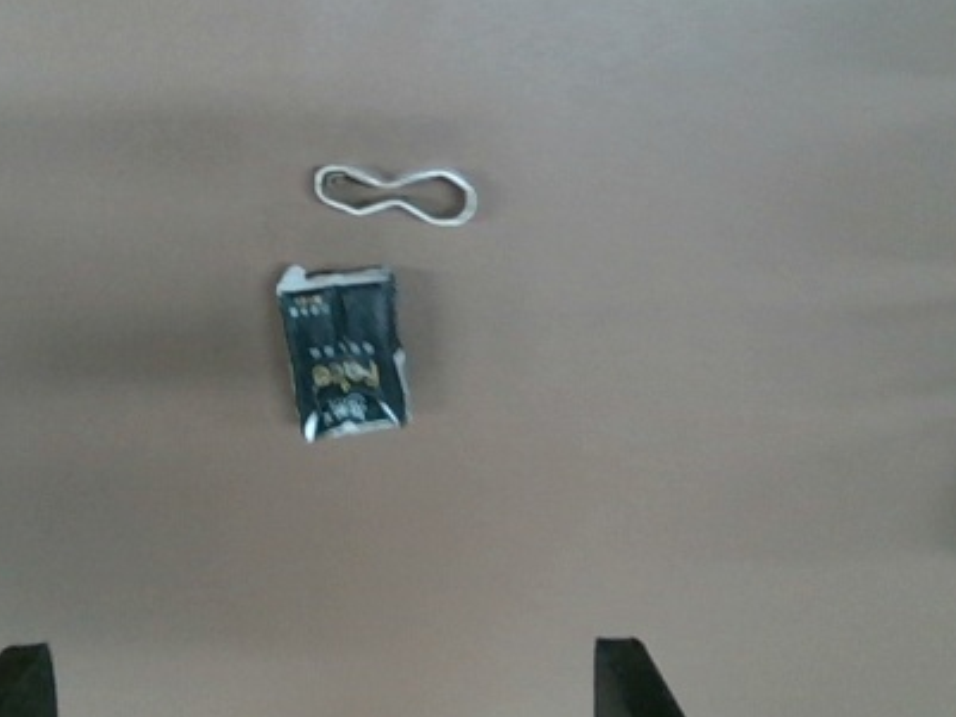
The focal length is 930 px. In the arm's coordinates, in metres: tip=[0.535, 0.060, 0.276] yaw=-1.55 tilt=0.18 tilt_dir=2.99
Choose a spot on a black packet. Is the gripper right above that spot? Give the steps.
Black packet: pixel (337, 313)
Spot straight below the gripper: (373, 289)
Gap right in the image ≈ -0.016 m
Gap up in the image ≈ -0.011 m
Image right, in the arm's axes = (cos(yaw), sin(yaw)) = (cos(-1.55), sin(-1.55)) = (0.021, -1.000)
Image up, in the arm's axes = (-sin(yaw), cos(yaw)) = (1.000, 0.021)
Move = gap right × image right + gap up × image up = -0.016 × (0.021, -1.000) + (-0.011) × (1.000, 0.021) = (-0.011, 0.016) m
Target = tip + move = (0.535, 0.060) + (-0.011, 0.016) = (0.524, 0.076) m
Length of the move = √((-0.011)² + 0.016²) = 0.019 m
Lined up (within 0.02 m)? 0.019 < 0.02, so yes
